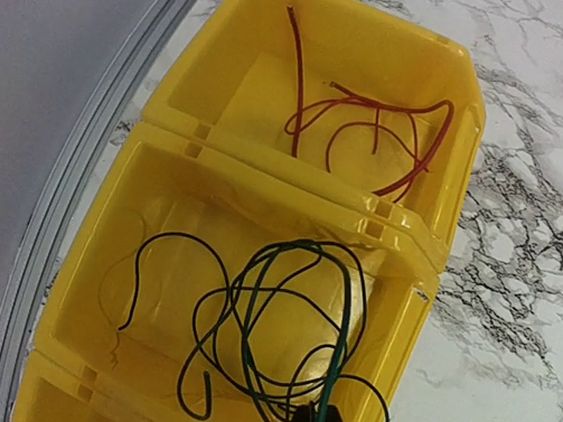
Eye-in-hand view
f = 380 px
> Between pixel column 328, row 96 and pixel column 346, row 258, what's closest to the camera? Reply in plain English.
Going with pixel column 346, row 258.
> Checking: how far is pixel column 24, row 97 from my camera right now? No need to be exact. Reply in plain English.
Close to 23 cm.
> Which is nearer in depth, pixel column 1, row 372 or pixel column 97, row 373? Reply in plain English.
Closer: pixel column 97, row 373
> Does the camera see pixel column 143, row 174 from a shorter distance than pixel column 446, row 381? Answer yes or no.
yes
